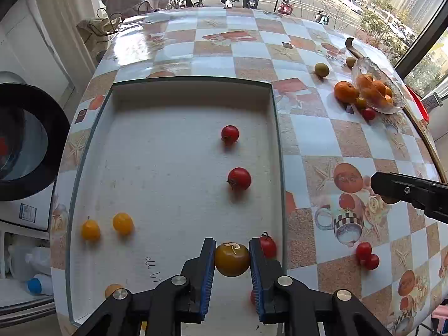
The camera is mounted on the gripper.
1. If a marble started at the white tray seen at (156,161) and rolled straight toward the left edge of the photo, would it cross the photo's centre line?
no
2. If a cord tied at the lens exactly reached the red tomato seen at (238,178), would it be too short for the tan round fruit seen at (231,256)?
no
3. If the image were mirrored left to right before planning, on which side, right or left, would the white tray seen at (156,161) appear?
right
